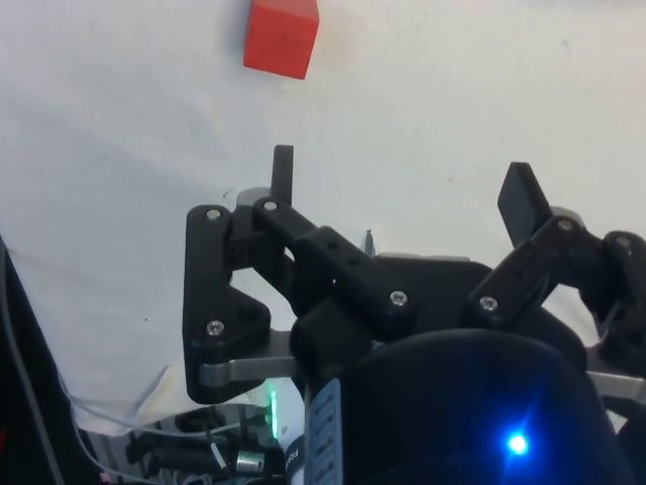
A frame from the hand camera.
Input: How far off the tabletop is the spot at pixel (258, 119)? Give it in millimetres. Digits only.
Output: 0
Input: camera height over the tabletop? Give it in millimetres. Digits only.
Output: 507
